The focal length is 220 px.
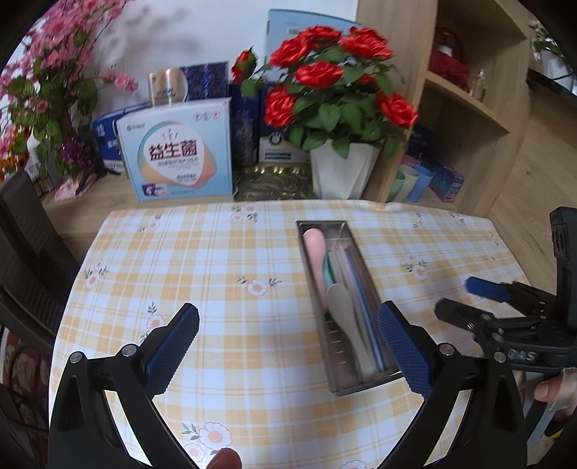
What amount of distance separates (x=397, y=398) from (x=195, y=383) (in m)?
0.266

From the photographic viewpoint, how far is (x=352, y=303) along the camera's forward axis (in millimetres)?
308

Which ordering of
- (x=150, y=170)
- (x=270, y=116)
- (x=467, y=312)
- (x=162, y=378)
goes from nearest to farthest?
1. (x=162, y=378)
2. (x=467, y=312)
3. (x=270, y=116)
4. (x=150, y=170)

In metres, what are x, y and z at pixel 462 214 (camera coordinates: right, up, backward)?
(0.580, 0.084, -0.563)

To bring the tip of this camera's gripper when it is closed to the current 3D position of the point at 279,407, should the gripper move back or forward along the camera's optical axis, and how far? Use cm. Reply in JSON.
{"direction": "forward", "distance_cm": 8.0}

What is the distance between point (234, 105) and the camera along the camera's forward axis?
523mm

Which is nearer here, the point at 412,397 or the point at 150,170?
the point at 412,397

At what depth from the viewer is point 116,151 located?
559 mm

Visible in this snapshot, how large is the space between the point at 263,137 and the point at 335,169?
295mm

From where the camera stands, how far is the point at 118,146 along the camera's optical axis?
545 millimetres

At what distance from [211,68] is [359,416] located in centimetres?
71.6

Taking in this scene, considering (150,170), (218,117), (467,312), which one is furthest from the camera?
(150,170)

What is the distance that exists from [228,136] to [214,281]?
0.306 metres

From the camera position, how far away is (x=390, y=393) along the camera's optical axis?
0.730ft

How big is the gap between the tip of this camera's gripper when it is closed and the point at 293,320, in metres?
0.186

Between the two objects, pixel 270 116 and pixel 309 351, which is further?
pixel 270 116

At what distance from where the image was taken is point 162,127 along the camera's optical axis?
38.2cm

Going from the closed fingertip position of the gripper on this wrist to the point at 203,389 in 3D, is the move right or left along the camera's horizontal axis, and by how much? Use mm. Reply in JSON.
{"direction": "left", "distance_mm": 103}

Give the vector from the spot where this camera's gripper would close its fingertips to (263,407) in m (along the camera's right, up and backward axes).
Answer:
(-0.028, -0.165, -0.078)

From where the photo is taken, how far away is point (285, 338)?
0.914ft

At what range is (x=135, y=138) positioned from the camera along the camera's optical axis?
380mm

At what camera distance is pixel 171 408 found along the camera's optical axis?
7.31 inches

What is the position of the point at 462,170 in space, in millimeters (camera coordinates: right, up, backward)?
(632, 249, -588)

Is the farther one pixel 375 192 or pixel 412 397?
pixel 375 192

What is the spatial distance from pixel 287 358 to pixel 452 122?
3.042ft

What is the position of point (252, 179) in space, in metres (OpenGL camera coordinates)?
(-0.097, 0.171, -0.603)
